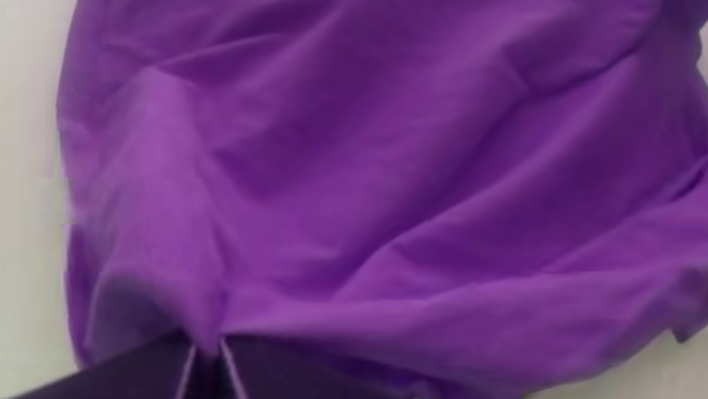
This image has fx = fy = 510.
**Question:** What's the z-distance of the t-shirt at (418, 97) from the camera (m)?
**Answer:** 0.234 m

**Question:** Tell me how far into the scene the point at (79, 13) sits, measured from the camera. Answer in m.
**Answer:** 0.208 m

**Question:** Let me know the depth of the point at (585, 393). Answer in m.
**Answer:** 0.269 m

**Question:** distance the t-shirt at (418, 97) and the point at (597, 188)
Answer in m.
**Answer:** 0.114 m

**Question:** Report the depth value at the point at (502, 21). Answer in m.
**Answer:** 0.257 m

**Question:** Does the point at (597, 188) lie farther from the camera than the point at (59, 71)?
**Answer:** yes

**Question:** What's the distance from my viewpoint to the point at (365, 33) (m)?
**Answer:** 0.233 m

